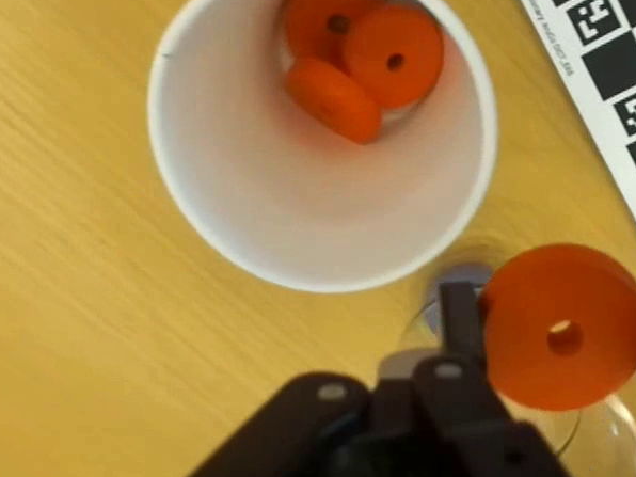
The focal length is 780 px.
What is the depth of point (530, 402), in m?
0.177
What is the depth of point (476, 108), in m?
0.202
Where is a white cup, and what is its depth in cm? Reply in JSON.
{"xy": [330, 213], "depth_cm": 24.2}
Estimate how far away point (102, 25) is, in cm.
29.6
